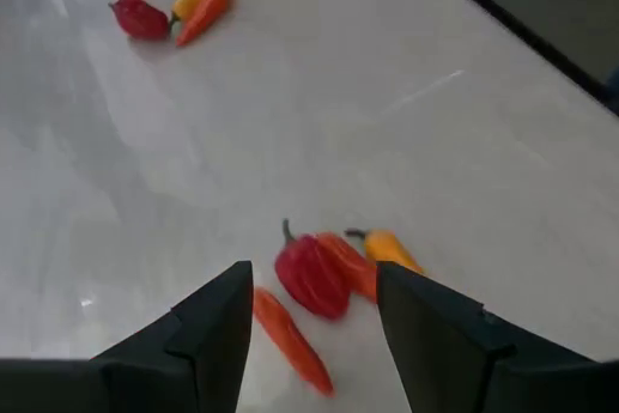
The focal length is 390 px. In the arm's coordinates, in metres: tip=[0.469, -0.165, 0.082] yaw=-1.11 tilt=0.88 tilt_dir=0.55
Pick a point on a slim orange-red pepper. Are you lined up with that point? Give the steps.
Slim orange-red pepper: pixel (292, 339)
Spot straight below the gripper: (325, 342)
Gap right in the image ≈ -0.014 m
Gap up in the image ≈ -0.001 m
Image right, in the arm's axes = (cos(yaw), sin(yaw)) = (cos(-1.11), sin(-1.11)) = (0.445, -0.896)
Image up, in the arm's axes = (-sin(yaw), cos(yaw)) = (0.896, 0.445)
Move = gap right * image right + gap up * image up = -0.014 * (0.445, -0.896) + (-0.001) * (0.896, 0.445) = (-0.007, 0.012) m
Goal = tip + move = (0.469, -0.165) + (-0.007, 0.012) = (0.462, -0.153) m
Distance to move = sqrt((-0.007)^2 + 0.012^2) = 0.014 m
Lined up (within 0.02 m)? 0.014 < 0.02, so yes
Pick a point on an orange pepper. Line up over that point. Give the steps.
Orange pepper: pixel (387, 248)
Spot straight below the gripper: (325, 342)
Gap right in the image ≈ 0.030 m
Gap up in the image ≈ 0.038 m
Image right, in the arm's axes = (cos(yaw), sin(yaw)) = (cos(-1.11), sin(-1.11)) = (0.445, -0.896)
Image up, in the arm's axes = (-sin(yaw), cos(yaw)) = (0.896, 0.445)
Move = gap right * image right + gap up * image up = 0.030 * (0.445, -0.896) + 0.038 * (0.896, 0.445) = (0.047, -0.010) m
Goal = tip + move = (0.469, -0.165) + (0.047, -0.010) = (0.516, -0.175) m
Distance to move = sqrt(0.047^2 + (-0.010)^2) = 0.048 m
Lined up before the move (within 0.02 m)? 0.048 >= 0.02, so no
